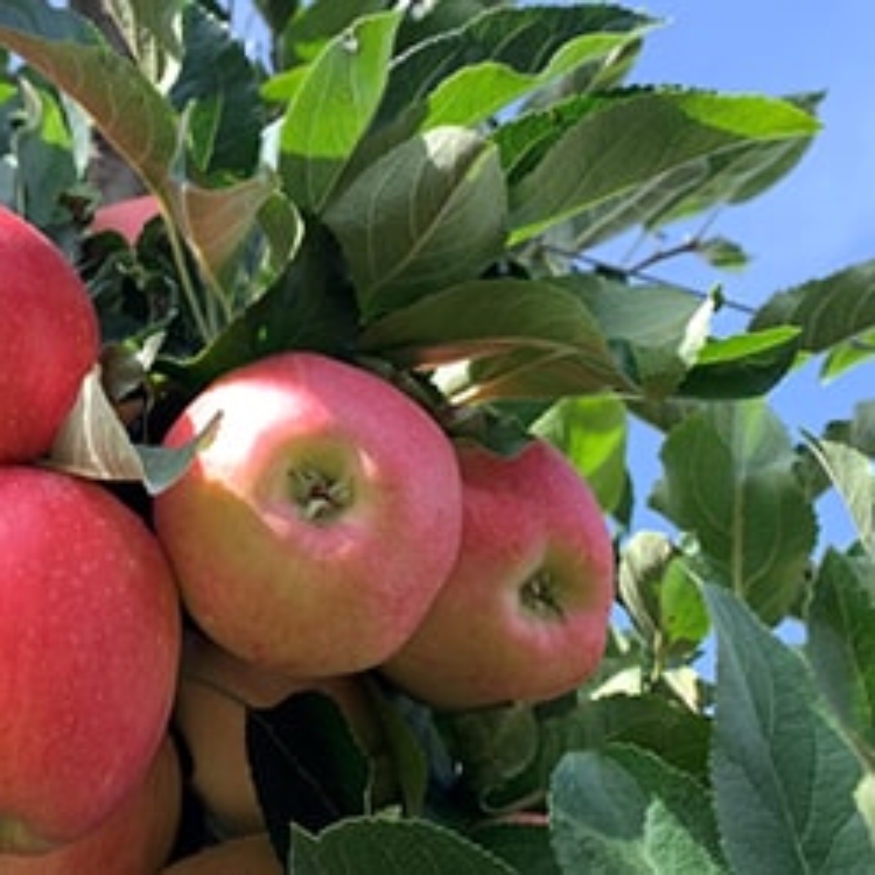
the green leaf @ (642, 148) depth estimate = 77cm
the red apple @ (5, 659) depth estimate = 70cm
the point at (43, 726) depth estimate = 70cm
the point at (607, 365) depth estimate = 76cm
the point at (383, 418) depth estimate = 72cm
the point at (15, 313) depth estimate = 74cm
